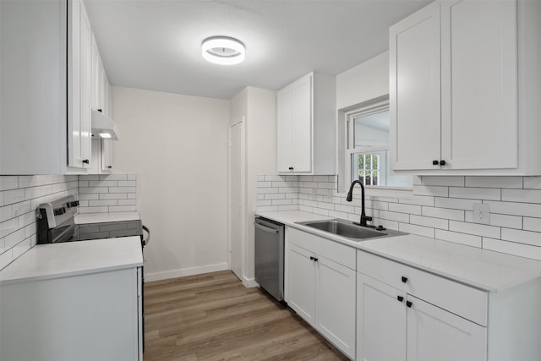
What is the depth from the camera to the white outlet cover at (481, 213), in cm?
177.7
